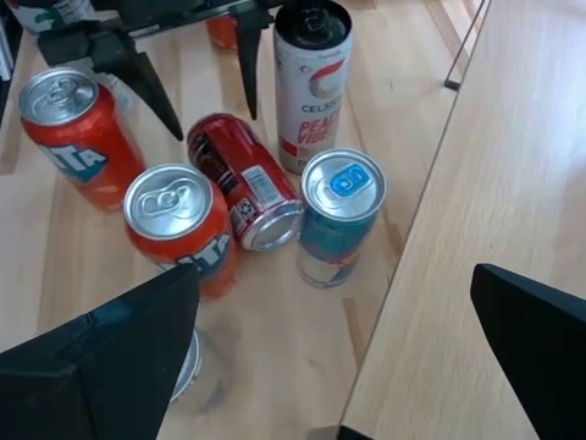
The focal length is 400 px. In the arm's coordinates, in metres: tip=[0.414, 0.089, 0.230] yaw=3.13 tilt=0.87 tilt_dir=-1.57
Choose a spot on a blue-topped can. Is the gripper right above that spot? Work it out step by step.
Blue-topped can: at (340, 214)
Spot straight below the gripper: (325, 385)
Error right in the picture ≈ 0.006 m
Error up in the picture ≈ 0.079 m
Picture right, in the arm's axes = (cos(yaw), sin(yaw)) = (cos(3.13), sin(3.13)) = (-1.000, 0.012)
Picture up, in the arm's axes = (-sin(yaw), cos(yaw)) = (-0.012, -1.000)
Move = error right × picture right + error up × picture up = 0.006 × (-1.000, 0.012) + 0.079 × (-0.012, -1.000) = (-0.007, -0.079) m
Goal = tip + move = (0.414, 0.089) + (-0.007, -0.079) = (0.407, 0.010) m
Distance to move = √((-0.007)² + (-0.079)²) = 0.079 m
Lined up (within 0.02 m)? 0.079 ≥ 0.02, so no
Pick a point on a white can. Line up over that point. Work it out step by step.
White can: at (313, 84)
Spot straight below the gripper: (325, 385)
Error right in the picture ≈ -0.009 m
Error up in the picture ≈ 0.189 m
Picture right, in the arm's axes = (cos(yaw), sin(yaw)) = (cos(3.13), sin(3.13)) = (-1.000, 0.012)
Picture up, in the arm's axes = (-sin(yaw), cos(yaw)) = (-0.012, -1.000)
Move = error right × picture right + error up × picture up = -0.009 × (-1.000, 0.012) + 0.189 × (-0.012, -1.000) = (0.007, -0.189) m
Goal = tip + move = (0.414, 0.089) + (0.007, -0.189) = (0.421, -0.100) m
Distance to move = √(0.007² + (-0.189)²) = 0.189 m
Lined up before the move (within 0.02 m)? 0.189 ≥ 0.02, so no
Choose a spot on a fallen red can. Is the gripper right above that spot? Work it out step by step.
Fallen red can: at (244, 183)
Spot straight below the gripper: (325, 385)
Error right in the picture ≈ -0.064 m
Error up in the picture ≈ 0.141 m
Picture right, in the arm's axes = (cos(yaw), sin(yaw)) = (cos(3.13), sin(3.13)) = (-1.000, 0.012)
Picture up, in the arm's axes = (-sin(yaw), cos(yaw)) = (-0.012, -1.000)
Move = error right × picture right + error up × picture up = -0.064 × (-1.000, 0.012) + 0.141 × (-0.012, -1.000) = (0.062, -0.142) m
Goal = tip + move = (0.414, 0.089) + (0.062, -0.142) = (0.476, -0.053) m
Distance to move = √(0.062² + (-0.142)²) = 0.155 m
Lined up (within 0.02 m)? 0.155 ≥ 0.02, so no
